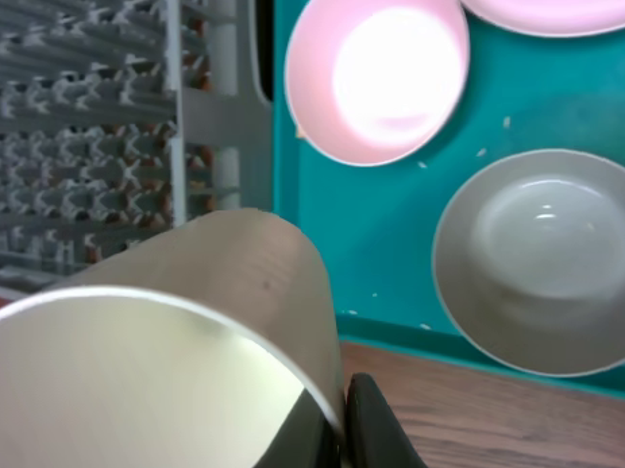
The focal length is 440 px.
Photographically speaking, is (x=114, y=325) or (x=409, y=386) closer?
(x=114, y=325)

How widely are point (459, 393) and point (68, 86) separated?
476 millimetres

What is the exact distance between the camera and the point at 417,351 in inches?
11.71

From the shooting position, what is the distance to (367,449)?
0.200ft

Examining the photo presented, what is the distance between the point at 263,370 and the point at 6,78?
53.0 centimetres

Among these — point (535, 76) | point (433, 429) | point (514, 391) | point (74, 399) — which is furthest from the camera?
point (433, 429)

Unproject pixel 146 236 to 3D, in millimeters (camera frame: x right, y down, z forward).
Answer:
(-161, 3, 439)

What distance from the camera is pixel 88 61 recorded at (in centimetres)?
43.0

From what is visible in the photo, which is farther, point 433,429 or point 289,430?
point 433,429

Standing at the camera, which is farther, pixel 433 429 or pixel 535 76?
pixel 433 429

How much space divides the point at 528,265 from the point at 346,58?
180mm

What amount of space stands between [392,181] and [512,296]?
0.112 metres

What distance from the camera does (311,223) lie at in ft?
1.150

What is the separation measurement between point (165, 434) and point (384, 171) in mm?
237

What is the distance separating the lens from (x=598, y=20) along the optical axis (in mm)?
226

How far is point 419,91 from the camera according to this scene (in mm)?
284

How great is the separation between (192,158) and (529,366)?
0.780 ft

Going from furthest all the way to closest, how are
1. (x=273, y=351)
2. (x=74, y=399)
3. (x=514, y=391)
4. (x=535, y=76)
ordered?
(x=514, y=391) → (x=535, y=76) → (x=74, y=399) → (x=273, y=351)

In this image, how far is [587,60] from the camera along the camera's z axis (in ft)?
0.785

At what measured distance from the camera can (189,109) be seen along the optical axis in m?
0.280

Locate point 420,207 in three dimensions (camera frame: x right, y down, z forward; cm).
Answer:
(7.6, -1.9, 30.2)

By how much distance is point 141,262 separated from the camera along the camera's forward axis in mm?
81

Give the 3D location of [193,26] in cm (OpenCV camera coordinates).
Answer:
(-7.8, -13.7, 29.4)
